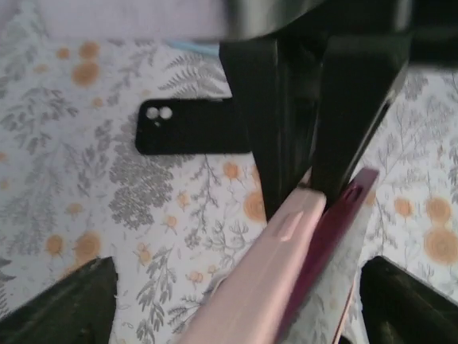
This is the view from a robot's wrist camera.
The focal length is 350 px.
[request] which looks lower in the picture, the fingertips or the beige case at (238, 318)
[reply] The beige case at (238, 318).
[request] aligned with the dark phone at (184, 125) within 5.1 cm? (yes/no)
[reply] No.
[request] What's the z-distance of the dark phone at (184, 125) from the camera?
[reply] Around 44.0 cm.
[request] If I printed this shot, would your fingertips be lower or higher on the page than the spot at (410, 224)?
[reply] Lower.
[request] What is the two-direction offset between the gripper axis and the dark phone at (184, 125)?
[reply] 6.7 cm left, 8.4 cm down.
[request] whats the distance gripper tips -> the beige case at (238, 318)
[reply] Around 3.4 cm.
